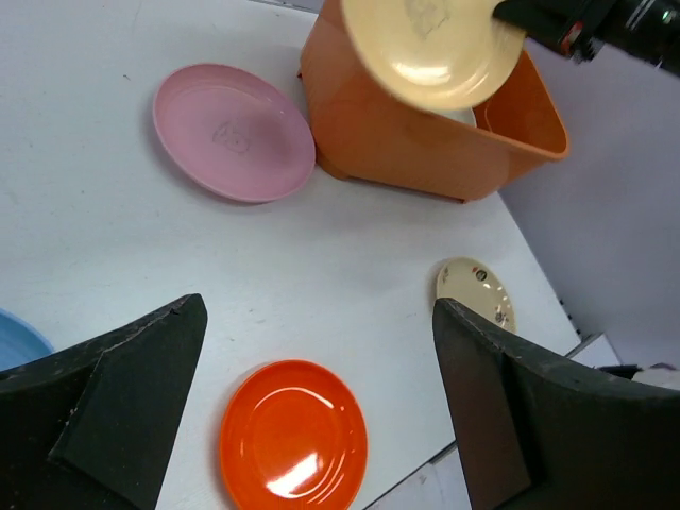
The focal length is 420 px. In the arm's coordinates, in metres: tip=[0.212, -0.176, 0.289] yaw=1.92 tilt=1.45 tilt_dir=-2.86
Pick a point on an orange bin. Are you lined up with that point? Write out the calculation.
Orange bin: at (372, 137)
Spot straight below the gripper: (162, 421)
Error right in the image ~ 0.148 m
Error up in the image ~ 0.312 m
Image right, in the arm's axes = (cos(yaw), sin(yaw)) = (cos(1.92), sin(1.92)) = (-0.342, 0.940)
Image up, in the arm's axes = (-sin(yaw), cos(yaw)) = (-0.940, -0.342)
Move = error right * image right + error up * image up = 0.148 * (-0.342, 0.940) + 0.312 * (-0.940, -0.342) = (-0.344, 0.032) m
New position = tip + move = (0.212, -0.176) + (-0.344, 0.032) = (-0.132, -0.144) m
Distance to move = sqrt((-0.344)**2 + 0.032**2) = 0.345 m
Lined up (within 0.02 m)? 0.345 >= 0.02, so no
